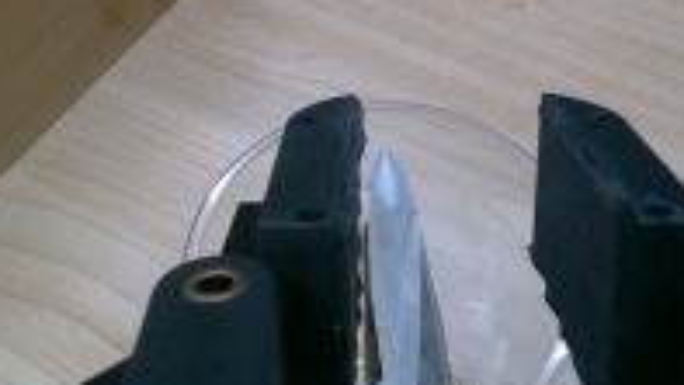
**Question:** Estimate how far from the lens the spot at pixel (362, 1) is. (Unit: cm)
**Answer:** The spot at pixel (362, 1) sits about 30.7 cm away.

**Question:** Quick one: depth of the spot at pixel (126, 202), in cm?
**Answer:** I'd say 25.9 cm.

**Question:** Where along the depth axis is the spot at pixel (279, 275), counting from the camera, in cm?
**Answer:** The spot at pixel (279, 275) sits about 7.4 cm away.

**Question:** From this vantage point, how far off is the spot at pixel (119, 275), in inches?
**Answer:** Close to 9.6 in.

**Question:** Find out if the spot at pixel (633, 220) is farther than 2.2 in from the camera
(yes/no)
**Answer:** yes

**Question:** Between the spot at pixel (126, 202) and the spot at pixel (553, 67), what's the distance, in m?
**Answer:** Around 0.162 m.

